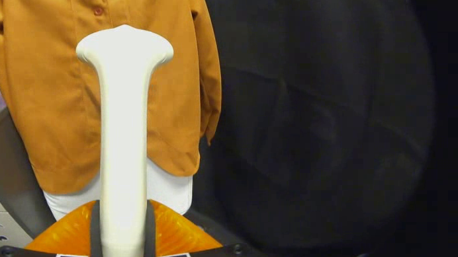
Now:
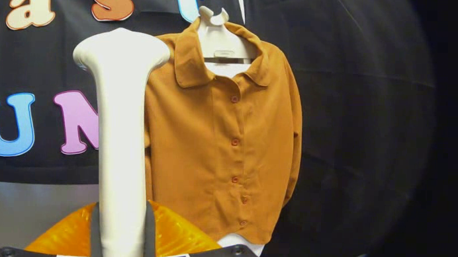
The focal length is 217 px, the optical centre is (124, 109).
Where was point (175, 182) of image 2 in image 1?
[26, 61]
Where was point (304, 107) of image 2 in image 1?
[239, 24]
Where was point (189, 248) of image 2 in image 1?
on the gripper
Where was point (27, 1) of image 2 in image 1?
out of view
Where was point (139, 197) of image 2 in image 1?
on the gripper
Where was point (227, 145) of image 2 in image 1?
[86, 18]
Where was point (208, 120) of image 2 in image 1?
out of view
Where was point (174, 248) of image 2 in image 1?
on the gripper
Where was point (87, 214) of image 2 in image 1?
on the gripper
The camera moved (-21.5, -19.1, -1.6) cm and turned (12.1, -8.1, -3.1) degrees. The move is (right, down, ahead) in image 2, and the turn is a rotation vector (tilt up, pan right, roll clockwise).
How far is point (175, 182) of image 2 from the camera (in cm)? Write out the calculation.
In image 1: (26, 61)
Lens distortion: too large to triangulate
Estimated depth ≈ 39.4 cm
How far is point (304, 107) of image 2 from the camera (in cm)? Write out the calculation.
In image 1: (239, 24)
Lens distortion: too large to triangulate
Estimated depth ≈ 68.7 cm
